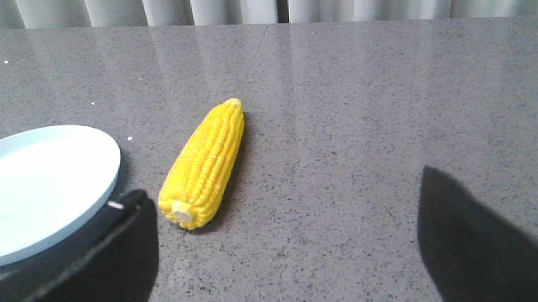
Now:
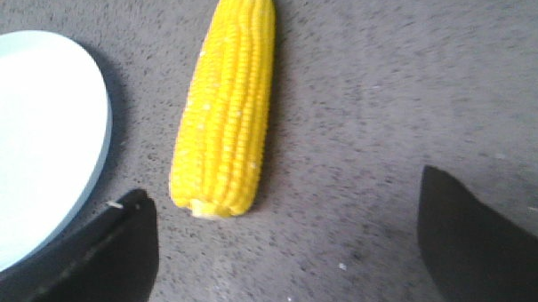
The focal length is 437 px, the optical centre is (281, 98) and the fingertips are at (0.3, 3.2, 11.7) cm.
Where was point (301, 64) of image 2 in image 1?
[258, 155]
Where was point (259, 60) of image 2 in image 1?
[232, 137]
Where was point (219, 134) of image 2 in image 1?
[200, 163]
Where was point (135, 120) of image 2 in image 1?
[133, 182]
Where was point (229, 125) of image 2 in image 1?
[208, 161]
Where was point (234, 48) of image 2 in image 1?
[217, 127]
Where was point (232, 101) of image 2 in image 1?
[212, 150]
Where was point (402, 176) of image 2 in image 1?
[316, 212]
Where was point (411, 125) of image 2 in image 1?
[325, 186]
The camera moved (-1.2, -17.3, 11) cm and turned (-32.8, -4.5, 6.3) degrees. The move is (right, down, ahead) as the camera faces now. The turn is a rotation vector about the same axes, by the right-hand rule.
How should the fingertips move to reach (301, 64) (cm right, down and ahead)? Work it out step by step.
In image 1: (258, 155)
Lens distortion: small
Without the rotation = (258, 155) rotated by (32.8, 4.5, -6.3) degrees = (285, -108)
Shift in y = -108 - 64 = -172 px
Pixels from centre = -108 - 98 = -206 px
Depth = (focal length × move down - pixels from centre × move ahead) / shift = (437 × (-17.3) - (-206) × 11) / (-172) = (-7560.1 - (-2266)) / (-172) = -5294.1 / (-172) = 30.8 cm
Right of the camera = (x - centre x) × depth / focal length = (301 - 281) × 30.8 / 437 = 1.4 cm
Down from the camera = (y - centre y) × depth / focal length = (64 - 98) × 30.8 / 437 = -2.4 cm
Offset = (right, down, depth) - fingertips = (1.4, -2.4, 30.8) - (0.3, 3.2, 11.7) = (1.1, -5.6, 19.1) cm
Between the fingers? no
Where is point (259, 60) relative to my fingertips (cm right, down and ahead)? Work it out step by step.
In image 1: (232, 137)
Lens distortion: small
Without the rotation = (232, 137) rotated by (32.8, 4.5, -6.3) degrees = (254, -126)
Shift in y = -126 - 60 = -186 px
Pixels from centre = -126 - 98 = -224 px
Depth = (focal length × move down - pixels from centre × move ahead) / shift = (437 × (-17.3) - (-224) × 11) / (-186) = (-7560.1 - (-2464)) / (-186) = -5096.1 / (-186) = 27.4 cm
Right of the camera = (x - centre x) × depth / focal length = (259 - 281) × 27.4 / 437 = -1.4 cm
Down from the camera = (y - centre y) × depth / focal length = (60 - 98) × 27.4 / 437 = -2.4 cm
Offset = (right, down, depth) - fingertips = (-1.4, -2.4, 27.4) - (0.3, 3.2, 11.7) = (-1.7, -5.6, 15.7) cm
Between the fingers? no
